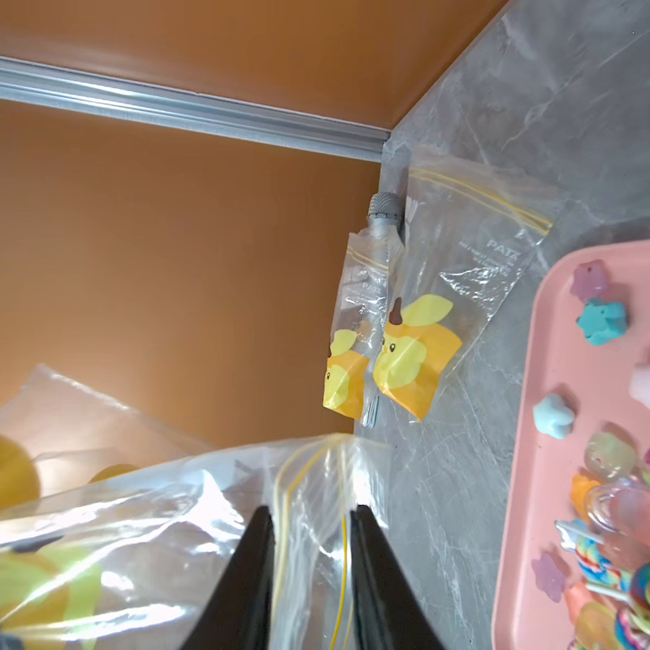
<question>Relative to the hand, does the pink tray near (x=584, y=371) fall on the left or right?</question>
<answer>right</answer>
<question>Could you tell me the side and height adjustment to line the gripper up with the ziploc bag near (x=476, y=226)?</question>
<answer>right by 5.0 in, then up by 0.8 in</answer>
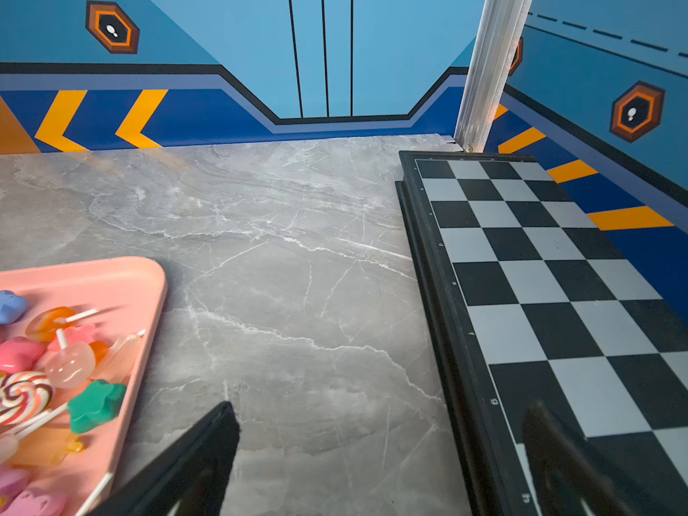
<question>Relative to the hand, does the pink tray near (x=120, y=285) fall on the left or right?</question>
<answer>left</answer>
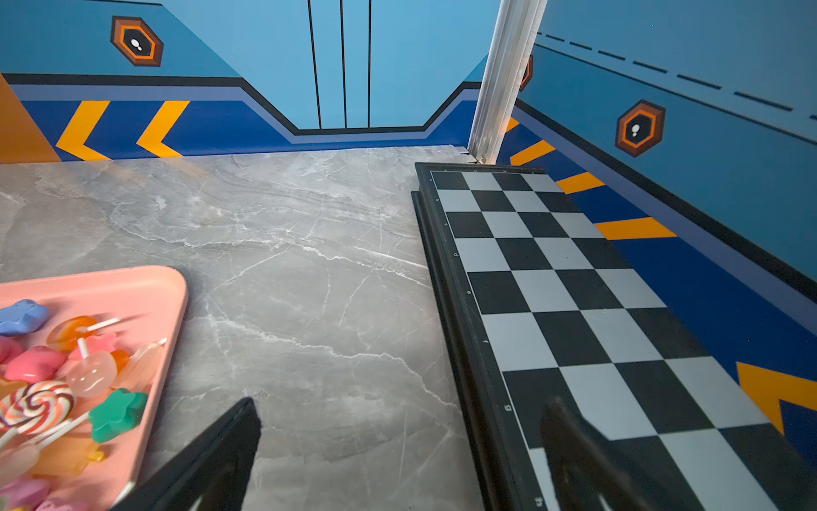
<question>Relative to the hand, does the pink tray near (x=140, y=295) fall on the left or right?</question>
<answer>left</answer>
